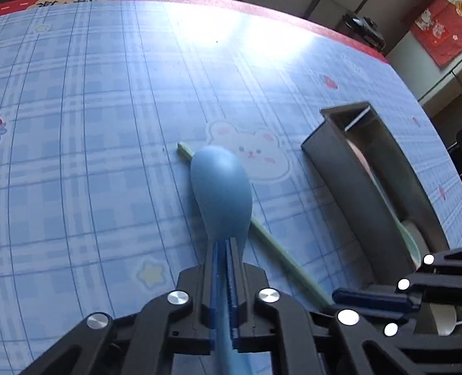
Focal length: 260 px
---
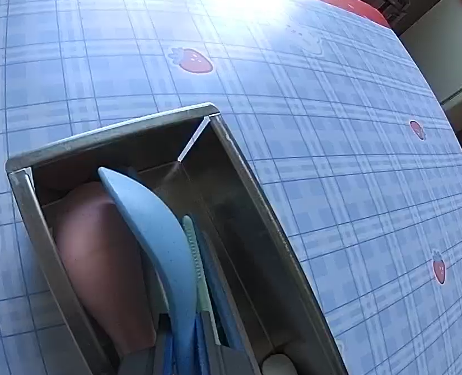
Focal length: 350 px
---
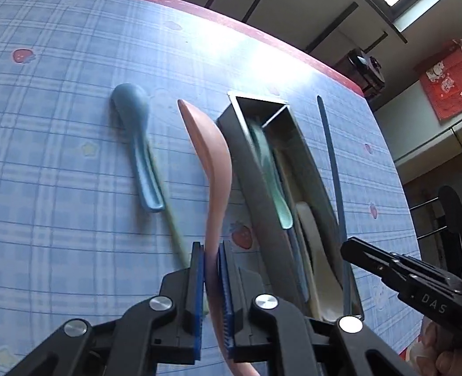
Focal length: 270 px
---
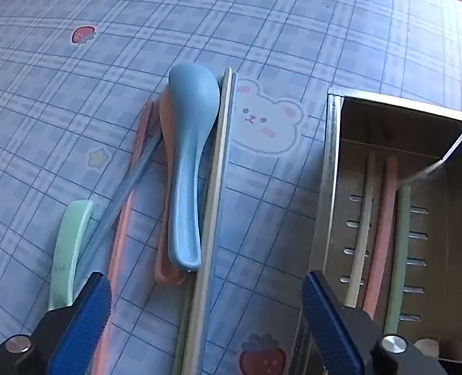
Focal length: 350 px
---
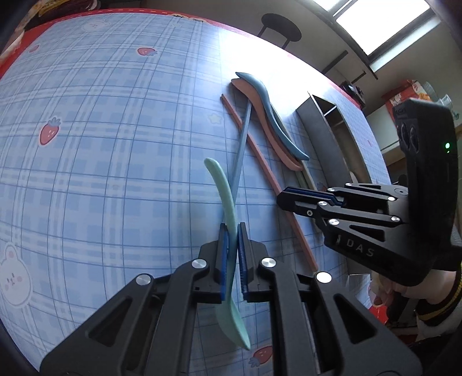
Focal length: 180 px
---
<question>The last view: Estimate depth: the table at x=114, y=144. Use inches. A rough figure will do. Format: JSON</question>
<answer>{"estimate_in": 5}</answer>
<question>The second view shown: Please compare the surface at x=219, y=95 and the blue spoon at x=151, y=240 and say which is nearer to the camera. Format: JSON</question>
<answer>{"estimate": "blue spoon at x=151, y=240"}</answer>
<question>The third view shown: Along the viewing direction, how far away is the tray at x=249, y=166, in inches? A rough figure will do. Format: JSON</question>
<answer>{"estimate_in": 11}</answer>
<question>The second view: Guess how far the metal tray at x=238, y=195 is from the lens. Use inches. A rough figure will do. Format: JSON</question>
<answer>{"estimate_in": 6}</answer>
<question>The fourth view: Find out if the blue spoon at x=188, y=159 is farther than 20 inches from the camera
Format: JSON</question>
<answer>{"estimate": false}</answer>
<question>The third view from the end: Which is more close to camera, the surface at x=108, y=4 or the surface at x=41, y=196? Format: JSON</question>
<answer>{"estimate": "surface at x=41, y=196"}</answer>
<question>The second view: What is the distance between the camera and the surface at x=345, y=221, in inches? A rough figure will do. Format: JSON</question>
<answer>{"estimate_in": 9}</answer>
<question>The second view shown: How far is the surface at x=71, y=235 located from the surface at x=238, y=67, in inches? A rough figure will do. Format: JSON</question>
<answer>{"estimate_in": 7}</answer>
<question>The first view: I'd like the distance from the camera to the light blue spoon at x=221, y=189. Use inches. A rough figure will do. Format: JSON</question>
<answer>{"estimate_in": 5}</answer>
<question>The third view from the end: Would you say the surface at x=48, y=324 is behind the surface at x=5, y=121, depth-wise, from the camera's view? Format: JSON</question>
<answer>{"estimate": false}</answer>
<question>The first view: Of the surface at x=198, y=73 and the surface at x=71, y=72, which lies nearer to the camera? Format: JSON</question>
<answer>{"estimate": "surface at x=71, y=72"}</answer>
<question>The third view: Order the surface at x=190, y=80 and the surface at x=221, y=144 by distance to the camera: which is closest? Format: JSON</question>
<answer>{"estimate": "surface at x=221, y=144"}</answer>
